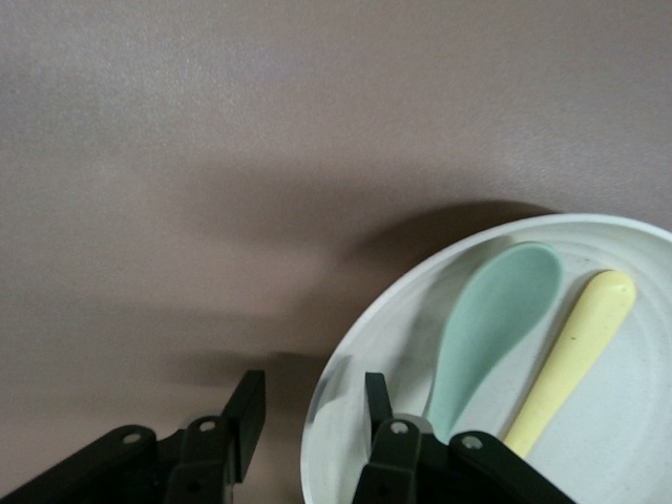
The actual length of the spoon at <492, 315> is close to 7.7 cm.
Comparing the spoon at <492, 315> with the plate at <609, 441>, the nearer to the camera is the spoon.
